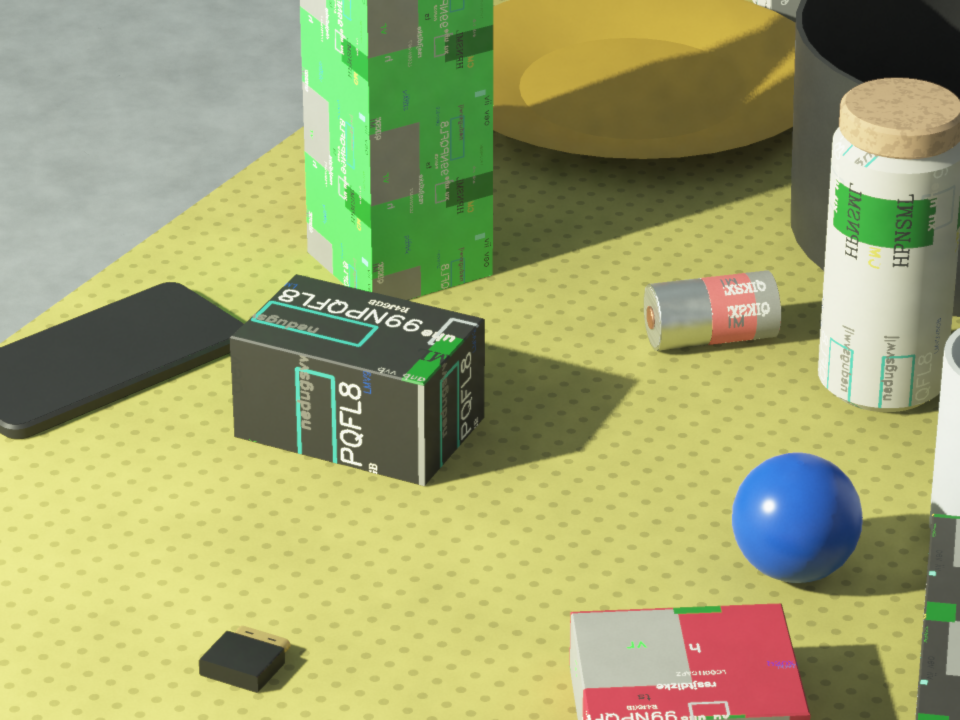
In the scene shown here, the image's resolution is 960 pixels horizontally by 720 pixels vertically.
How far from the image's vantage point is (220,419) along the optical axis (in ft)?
5.054

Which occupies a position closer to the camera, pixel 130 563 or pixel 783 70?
pixel 130 563

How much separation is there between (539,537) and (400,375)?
96mm

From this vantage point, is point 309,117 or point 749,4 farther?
point 749,4

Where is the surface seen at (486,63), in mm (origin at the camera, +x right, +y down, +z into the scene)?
(3, -145, 1593)

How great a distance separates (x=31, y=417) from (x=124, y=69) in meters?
2.070

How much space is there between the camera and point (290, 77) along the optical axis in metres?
3.543

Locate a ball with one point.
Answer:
(797,517)

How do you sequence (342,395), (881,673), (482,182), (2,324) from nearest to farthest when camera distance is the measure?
1. (881,673)
2. (342,395)
3. (482,182)
4. (2,324)

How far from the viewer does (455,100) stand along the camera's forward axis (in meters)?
1.594

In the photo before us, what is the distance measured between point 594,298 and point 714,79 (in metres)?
0.251

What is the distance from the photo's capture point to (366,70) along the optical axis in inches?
61.39

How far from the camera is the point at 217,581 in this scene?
1.427 m

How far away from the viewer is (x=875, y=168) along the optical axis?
4.845 ft

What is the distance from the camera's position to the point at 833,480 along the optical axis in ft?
4.596

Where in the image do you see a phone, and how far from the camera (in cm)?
[108,356], 157.4 cm

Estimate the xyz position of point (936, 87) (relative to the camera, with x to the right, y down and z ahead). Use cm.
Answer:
(21.1, -12.6, 150.4)

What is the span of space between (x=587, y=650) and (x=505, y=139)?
513mm

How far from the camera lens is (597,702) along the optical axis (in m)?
1.305
